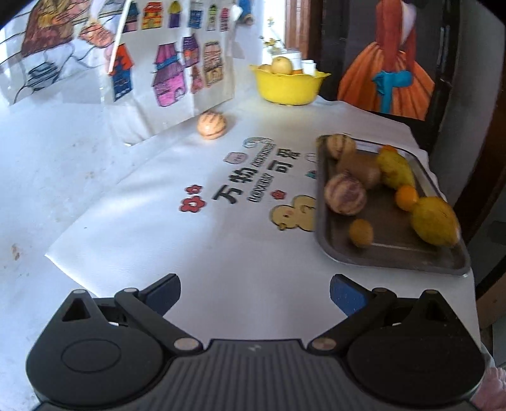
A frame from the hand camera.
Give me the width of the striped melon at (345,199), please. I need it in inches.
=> approximately 1.9in
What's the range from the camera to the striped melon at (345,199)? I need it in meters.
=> approximately 0.231m
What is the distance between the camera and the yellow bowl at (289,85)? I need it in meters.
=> approximately 0.497m
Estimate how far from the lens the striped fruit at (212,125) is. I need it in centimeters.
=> approximately 37.2cm
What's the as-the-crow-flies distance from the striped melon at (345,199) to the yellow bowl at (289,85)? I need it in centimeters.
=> approximately 40.3cm
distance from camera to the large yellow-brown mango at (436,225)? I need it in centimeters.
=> approximately 19.7cm
